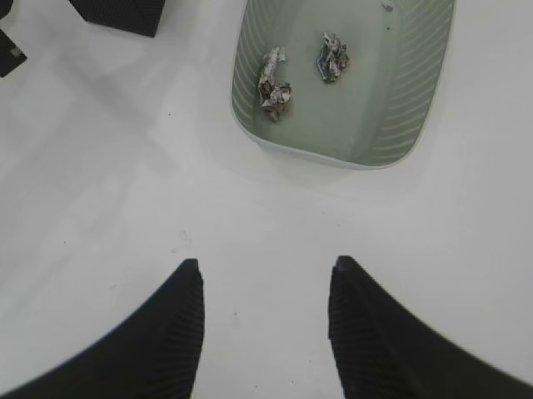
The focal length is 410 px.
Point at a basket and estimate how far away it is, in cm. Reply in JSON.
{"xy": [416, 109], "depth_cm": 33.3}
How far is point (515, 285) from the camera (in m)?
0.387
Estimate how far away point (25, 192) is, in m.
0.392
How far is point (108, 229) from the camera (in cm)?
38.9
